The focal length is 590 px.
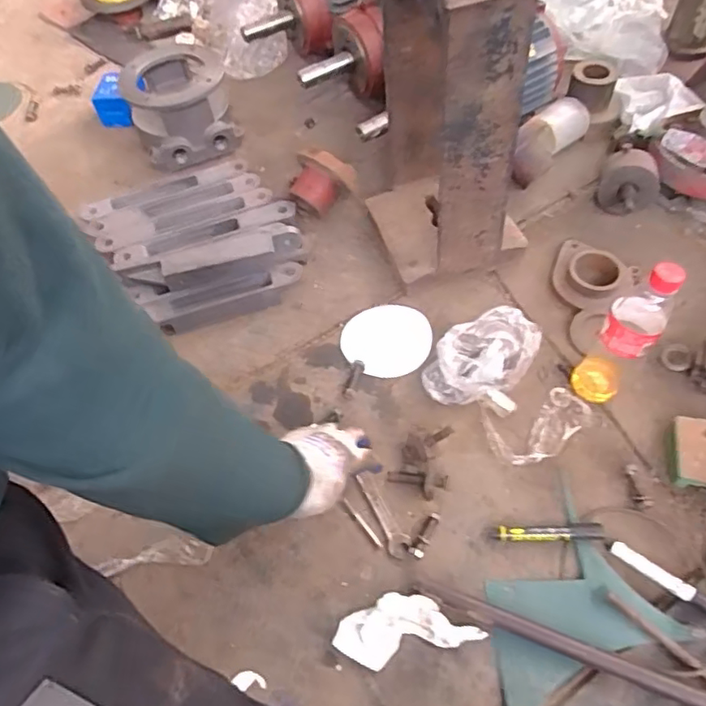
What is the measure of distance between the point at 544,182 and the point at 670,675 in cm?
75.7

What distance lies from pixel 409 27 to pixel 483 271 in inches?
14.24

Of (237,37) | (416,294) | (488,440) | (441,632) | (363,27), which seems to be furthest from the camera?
(237,37)

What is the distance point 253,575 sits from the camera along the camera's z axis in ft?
2.322

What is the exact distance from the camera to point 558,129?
3.412 ft

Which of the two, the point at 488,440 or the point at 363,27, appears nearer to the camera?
the point at 488,440

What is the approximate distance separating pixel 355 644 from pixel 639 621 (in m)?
0.311

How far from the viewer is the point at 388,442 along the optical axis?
2.599 feet

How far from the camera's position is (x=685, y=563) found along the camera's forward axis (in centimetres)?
68.7

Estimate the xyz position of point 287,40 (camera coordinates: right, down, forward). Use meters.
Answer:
(-0.137, -0.655, 1.246)

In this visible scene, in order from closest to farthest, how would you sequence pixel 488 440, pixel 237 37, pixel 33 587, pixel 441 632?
pixel 33 587 < pixel 441 632 < pixel 488 440 < pixel 237 37

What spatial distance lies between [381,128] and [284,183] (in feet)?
0.693

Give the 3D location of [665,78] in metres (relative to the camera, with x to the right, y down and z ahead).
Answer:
(0.555, -0.488, 1.054)

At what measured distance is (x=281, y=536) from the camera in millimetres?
724

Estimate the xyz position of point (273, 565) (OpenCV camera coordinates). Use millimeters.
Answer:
(-95, 255, 712)

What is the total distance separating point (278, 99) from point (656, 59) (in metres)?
0.759

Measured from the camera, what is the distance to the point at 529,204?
1.019 m

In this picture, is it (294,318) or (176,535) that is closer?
(176,535)

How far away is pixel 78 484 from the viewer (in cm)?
36.7

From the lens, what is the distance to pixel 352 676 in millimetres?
645

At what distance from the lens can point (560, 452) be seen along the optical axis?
759mm

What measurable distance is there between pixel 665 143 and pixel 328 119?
618mm
